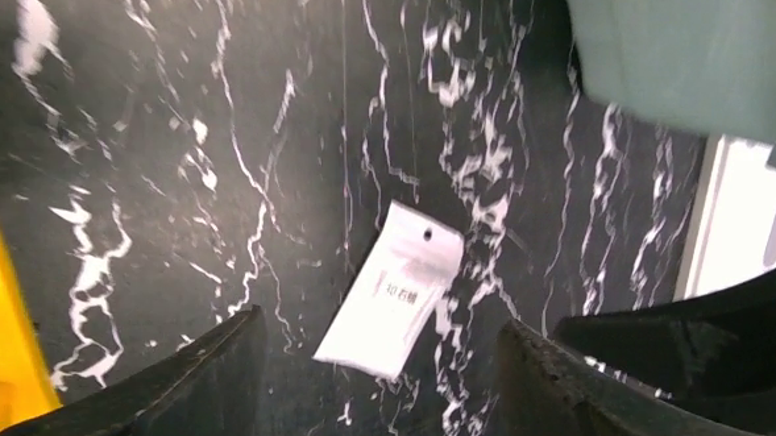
Is the teal bin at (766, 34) leftwards compared to the claw? Return a boolean. false
Quick check: fingertips to the teal bin, along the approach axis, how far? Reply in plain English. Around 5.4 inches to go.
